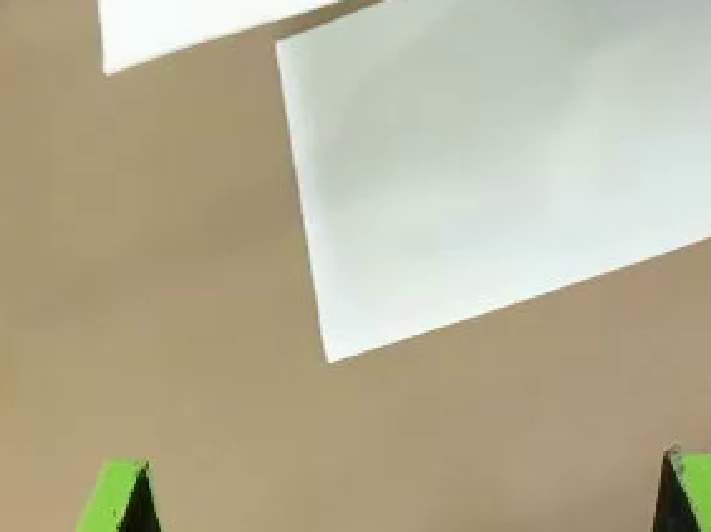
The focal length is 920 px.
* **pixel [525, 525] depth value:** 36 centimetres
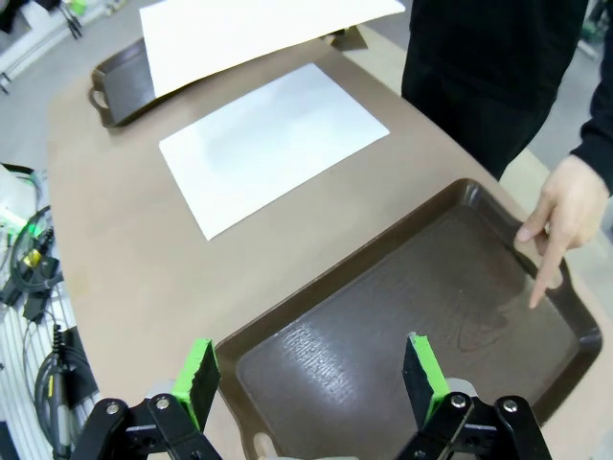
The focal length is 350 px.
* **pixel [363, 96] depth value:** 52 centimetres
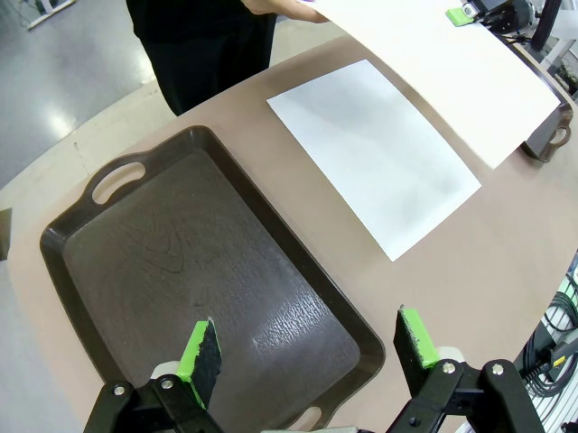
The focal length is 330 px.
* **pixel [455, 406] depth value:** 9 centimetres
